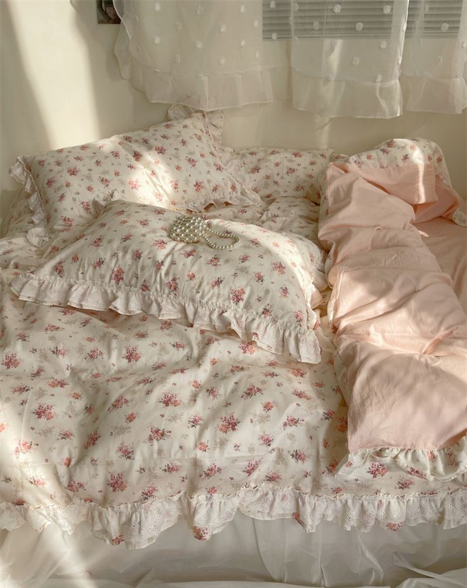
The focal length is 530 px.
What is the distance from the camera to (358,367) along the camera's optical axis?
1013 millimetres

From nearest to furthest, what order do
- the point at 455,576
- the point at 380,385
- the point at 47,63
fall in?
the point at 380,385 → the point at 455,576 → the point at 47,63

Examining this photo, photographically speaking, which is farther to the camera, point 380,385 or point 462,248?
point 462,248

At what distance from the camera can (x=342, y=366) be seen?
1073mm

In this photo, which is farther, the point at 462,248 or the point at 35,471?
the point at 462,248

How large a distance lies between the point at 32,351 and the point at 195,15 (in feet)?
4.04

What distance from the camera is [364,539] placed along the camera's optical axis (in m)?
1.13

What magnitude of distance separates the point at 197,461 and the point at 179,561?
328 millimetres

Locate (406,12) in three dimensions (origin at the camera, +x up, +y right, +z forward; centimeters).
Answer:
(82, 50, 155)

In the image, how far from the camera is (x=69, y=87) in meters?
1.88

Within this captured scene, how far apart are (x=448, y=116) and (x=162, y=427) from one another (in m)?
1.54

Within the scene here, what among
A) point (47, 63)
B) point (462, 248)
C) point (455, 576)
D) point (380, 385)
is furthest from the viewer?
point (47, 63)

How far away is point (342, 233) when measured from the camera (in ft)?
4.76

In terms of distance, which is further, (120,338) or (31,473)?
(120,338)

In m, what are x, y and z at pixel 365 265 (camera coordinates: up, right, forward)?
(0.07, 0.33, 1.35)

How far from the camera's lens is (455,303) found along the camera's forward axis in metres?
1.20

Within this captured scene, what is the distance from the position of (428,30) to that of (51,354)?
1456 millimetres

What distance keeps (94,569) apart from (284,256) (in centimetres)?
80

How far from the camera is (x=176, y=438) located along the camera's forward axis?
0.97 metres

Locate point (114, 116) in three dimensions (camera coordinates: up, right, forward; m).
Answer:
(0.65, -0.44, 1.96)

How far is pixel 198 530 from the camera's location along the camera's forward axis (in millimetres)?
1007

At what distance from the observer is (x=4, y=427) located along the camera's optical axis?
0.99 meters

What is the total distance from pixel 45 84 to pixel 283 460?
5.02 ft
